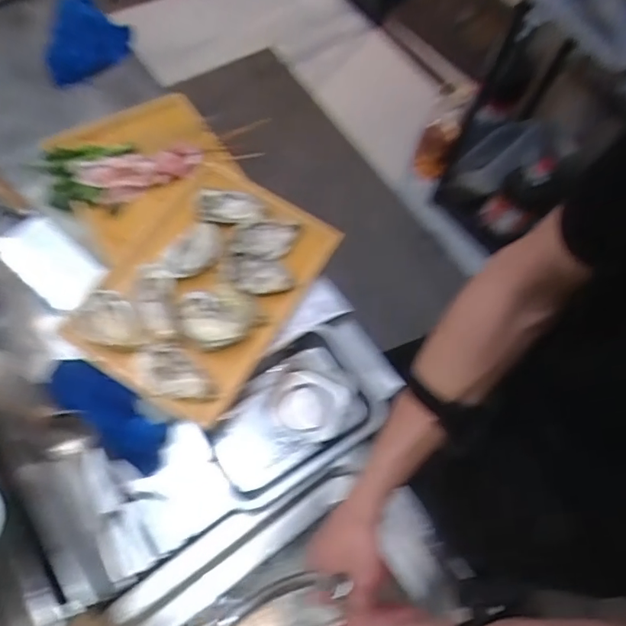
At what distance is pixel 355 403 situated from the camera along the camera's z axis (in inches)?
30.94

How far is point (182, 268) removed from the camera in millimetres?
756

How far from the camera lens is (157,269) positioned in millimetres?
751

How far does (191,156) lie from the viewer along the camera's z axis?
2.921 ft

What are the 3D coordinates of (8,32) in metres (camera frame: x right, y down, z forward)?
(-0.626, -0.576, 1.062)

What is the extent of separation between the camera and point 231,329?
2.385 feet

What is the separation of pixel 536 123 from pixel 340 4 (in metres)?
1.076

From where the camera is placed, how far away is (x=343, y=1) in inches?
88.41

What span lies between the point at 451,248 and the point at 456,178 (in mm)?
268

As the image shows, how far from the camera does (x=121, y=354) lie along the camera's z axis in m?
0.703

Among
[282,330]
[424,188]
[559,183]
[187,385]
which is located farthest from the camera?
[424,188]

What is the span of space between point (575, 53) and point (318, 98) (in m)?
0.960

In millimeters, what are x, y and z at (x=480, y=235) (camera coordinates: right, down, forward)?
(556, -257, 1716)

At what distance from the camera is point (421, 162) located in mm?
1893

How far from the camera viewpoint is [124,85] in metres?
1.045

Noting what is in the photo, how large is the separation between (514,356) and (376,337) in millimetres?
1307

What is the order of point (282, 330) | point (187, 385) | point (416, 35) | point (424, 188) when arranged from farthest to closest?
point (416, 35)
point (424, 188)
point (282, 330)
point (187, 385)

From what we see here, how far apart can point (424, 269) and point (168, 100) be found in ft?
3.404

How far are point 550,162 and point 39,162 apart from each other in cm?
142.3

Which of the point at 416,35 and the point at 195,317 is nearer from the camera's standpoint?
the point at 195,317

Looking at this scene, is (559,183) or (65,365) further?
(559,183)

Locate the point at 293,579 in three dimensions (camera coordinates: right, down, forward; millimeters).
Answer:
(-19, 257, 499)

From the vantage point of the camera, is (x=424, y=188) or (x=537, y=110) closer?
(x=537, y=110)
